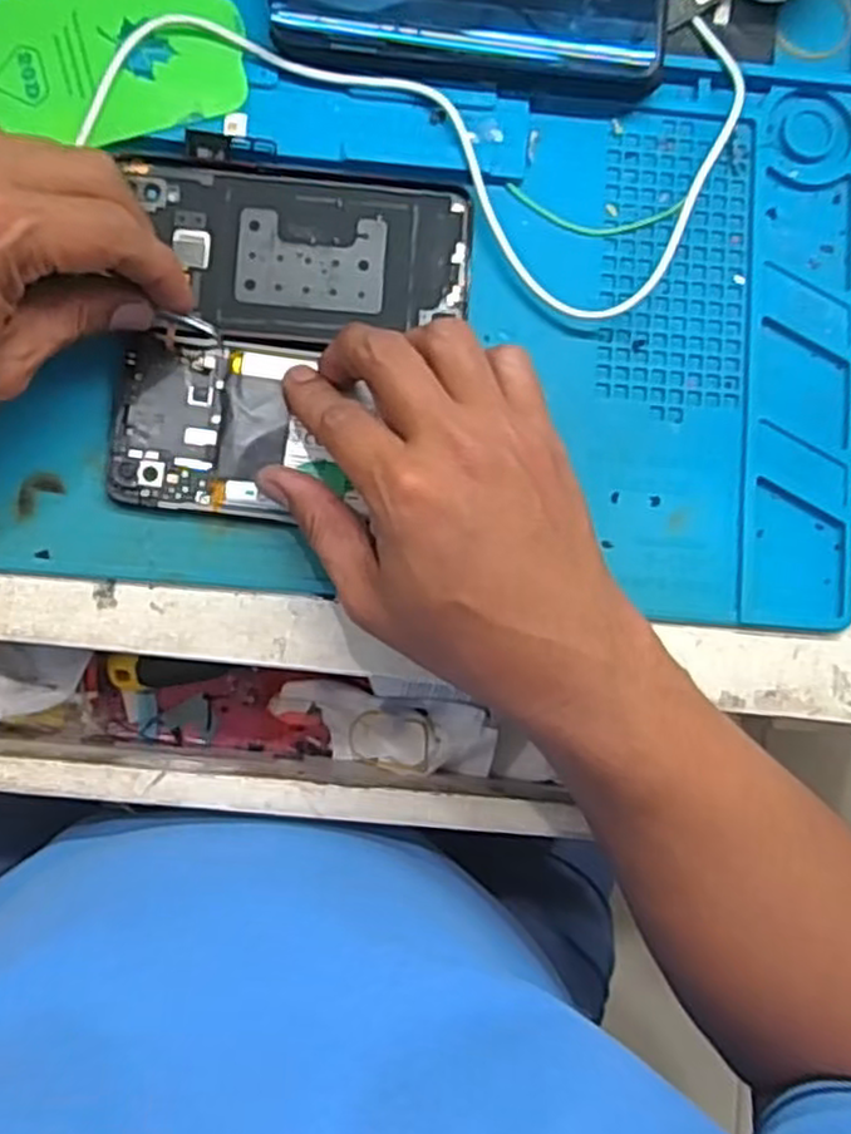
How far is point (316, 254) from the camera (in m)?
0.374
